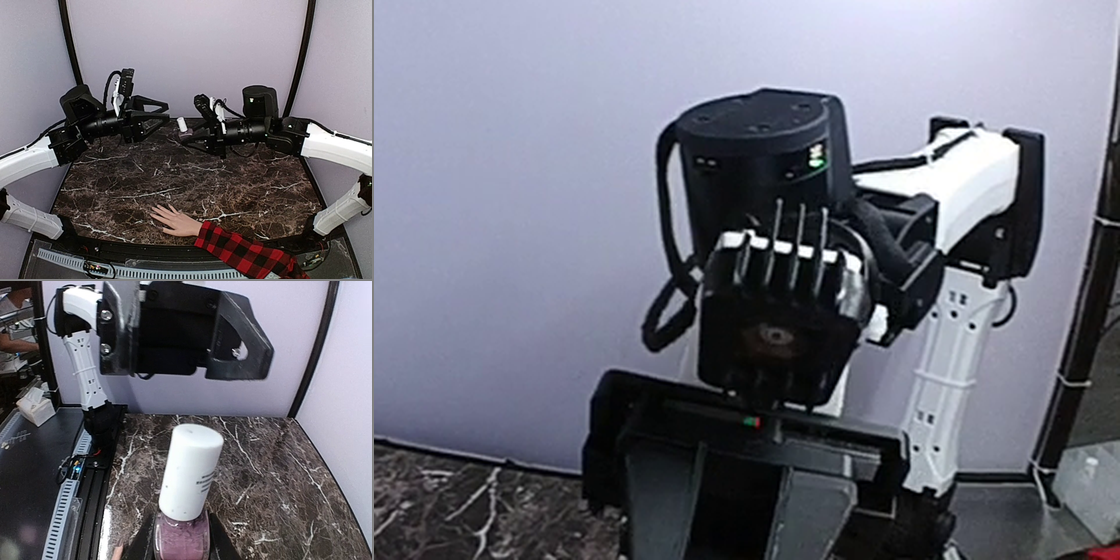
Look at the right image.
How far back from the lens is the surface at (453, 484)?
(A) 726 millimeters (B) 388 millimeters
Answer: A
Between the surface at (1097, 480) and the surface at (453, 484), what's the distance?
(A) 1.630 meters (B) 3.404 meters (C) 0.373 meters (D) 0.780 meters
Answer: D
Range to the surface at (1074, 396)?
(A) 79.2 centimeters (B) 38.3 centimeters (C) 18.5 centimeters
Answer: A
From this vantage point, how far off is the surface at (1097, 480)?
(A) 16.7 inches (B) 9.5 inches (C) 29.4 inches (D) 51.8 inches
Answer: C
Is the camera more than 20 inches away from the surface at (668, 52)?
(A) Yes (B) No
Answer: A
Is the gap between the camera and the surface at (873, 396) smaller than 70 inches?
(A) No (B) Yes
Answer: B
